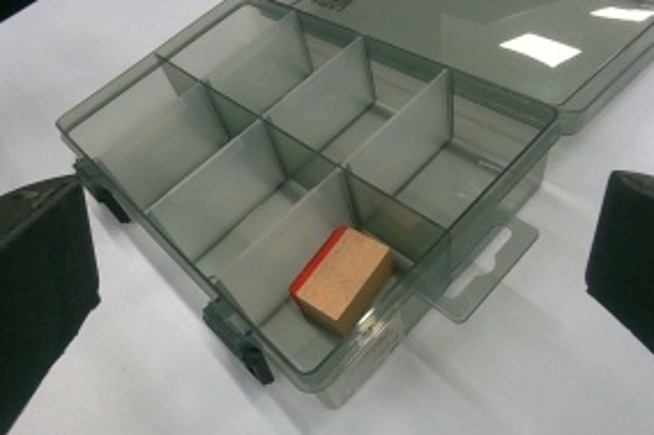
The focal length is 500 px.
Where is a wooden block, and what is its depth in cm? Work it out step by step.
Pixel: (341, 279)
Endpoints: (313, 318), (374, 240)
Size in pixels = sqrt((374 - 313)**2 + (318 - 240)**2) = 99 px
Real size ~ 3.7 cm
Depth = focal length * real size / size in pixels = 500 * 3.7 / 99 = 18.7 cm
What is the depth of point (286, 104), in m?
0.220
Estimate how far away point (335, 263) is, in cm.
19.1
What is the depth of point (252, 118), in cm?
22.3
